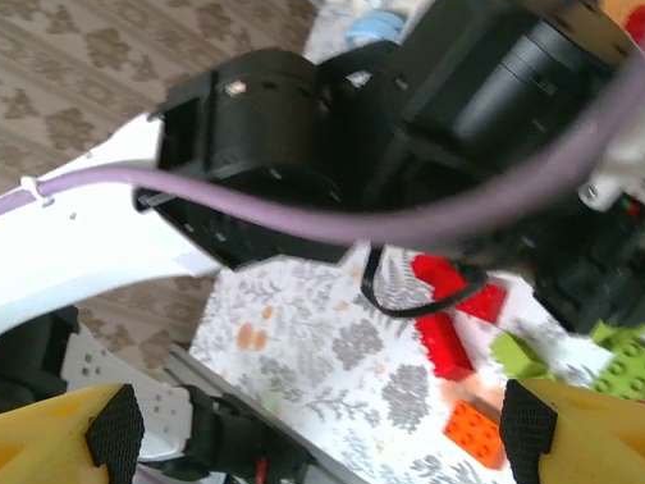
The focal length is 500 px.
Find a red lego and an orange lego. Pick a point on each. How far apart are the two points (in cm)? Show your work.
Red lego: pixel (447, 355), depth: about 42.1 cm
Orange lego: pixel (470, 429), depth: about 39.3 cm
Gap in the image plane: about 5.3 cm
Depth gap = 42.1 - 39.3 = 2.8 cm
Distance = sqrt(gap in the image plane^2 + depth gap^2) = sqrt(5.3^2 + 2.8^2) = 6.0 cm
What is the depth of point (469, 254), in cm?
22.4
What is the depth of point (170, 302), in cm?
86.4
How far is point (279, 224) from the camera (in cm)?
15.5
